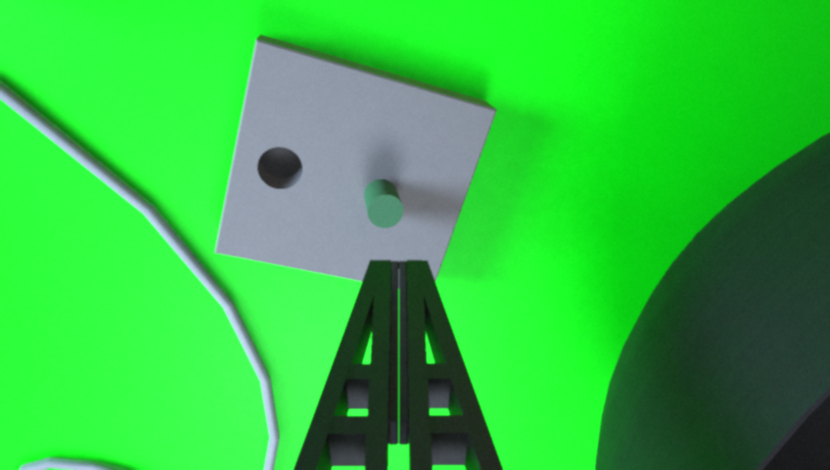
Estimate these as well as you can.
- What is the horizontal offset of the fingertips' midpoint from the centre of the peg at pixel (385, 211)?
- 0.2 in
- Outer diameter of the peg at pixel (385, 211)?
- 0.4 in
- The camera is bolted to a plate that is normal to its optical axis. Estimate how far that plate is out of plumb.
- 64 deg
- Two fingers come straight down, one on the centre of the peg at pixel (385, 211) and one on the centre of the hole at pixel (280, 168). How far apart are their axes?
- 1.2 in
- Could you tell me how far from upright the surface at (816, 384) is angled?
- 2 deg
